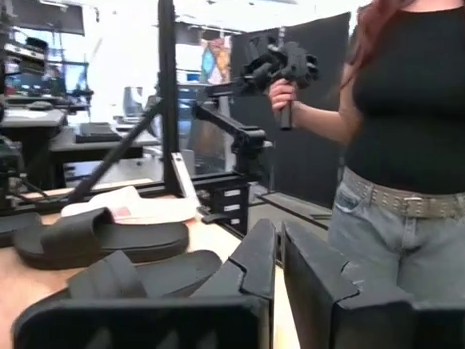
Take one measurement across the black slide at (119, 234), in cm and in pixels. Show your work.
Actual span ≈ 25.6 cm
Endpoints: (13, 244), (187, 229)
Span in the image = √((187 - 13)² + (244 - 229)²) = 175 px
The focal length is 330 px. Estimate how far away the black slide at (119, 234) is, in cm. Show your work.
Depth = focal length · actual span / span in the image = 330 · 25.6 / 175 = 48.3 cm
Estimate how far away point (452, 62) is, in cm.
53.5
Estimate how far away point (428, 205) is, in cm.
58.6
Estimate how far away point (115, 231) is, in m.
0.52
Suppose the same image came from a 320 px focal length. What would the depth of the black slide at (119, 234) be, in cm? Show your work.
Depth = focal length · actual span / span in the image = 320 · 25.6 / 175 = 46.8 cm
